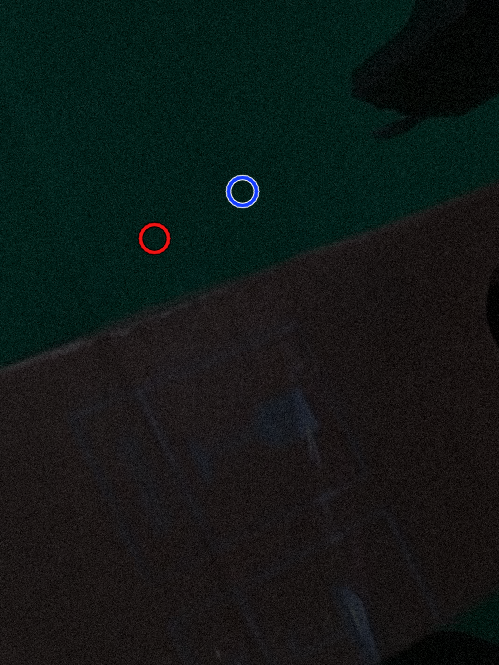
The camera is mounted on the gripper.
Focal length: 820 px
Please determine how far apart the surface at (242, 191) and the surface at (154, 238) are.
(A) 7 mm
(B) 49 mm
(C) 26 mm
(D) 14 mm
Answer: B
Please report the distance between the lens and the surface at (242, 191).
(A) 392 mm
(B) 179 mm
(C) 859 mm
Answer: A
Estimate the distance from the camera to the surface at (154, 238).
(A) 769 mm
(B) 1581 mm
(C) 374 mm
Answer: C
